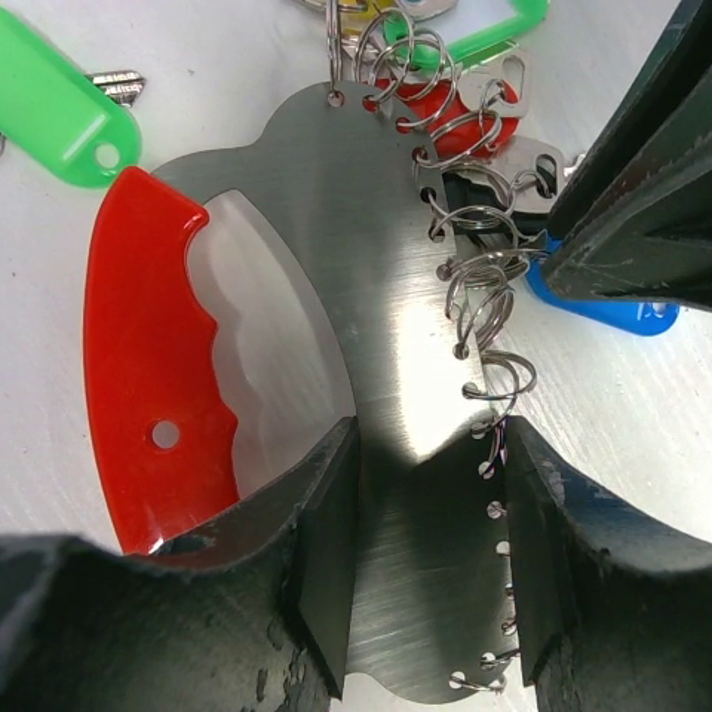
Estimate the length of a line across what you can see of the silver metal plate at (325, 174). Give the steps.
Real span ≈ 15.1 cm
Edge pixels: (276, 113), (494, 677)
Span in pixels = sqrt((494 - 276)^2 + (677 - 113)^2) = 605 px
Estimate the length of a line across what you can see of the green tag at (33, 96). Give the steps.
Real span ≈ 2.2 cm
Edge pixels: (4, 132), (65, 59)
Span in pixels = sqrt((65 - 4)^2 + (132 - 59)^2) = 95 px
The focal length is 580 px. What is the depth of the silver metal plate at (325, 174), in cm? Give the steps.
Distance = focal length * real span / span in pixels = 580 * 15.1 / 605 = 14.5 cm
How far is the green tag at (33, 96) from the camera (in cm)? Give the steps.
Distance = focal length * real span / span in pixels = 580 * 2.2 / 95 = 13.4 cm
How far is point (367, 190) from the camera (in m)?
0.14
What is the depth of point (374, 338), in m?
0.14
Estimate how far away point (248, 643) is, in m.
0.06
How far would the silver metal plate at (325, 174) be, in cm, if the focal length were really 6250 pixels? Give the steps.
Distance = focal length * real span / span in pixels = 6250 * 15.1 / 605 = 156.0 cm
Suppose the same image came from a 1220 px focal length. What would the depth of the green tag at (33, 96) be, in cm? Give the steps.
Distance = focal length * real span / span in pixels = 1220 * 2.2 / 95 = 28.3 cm
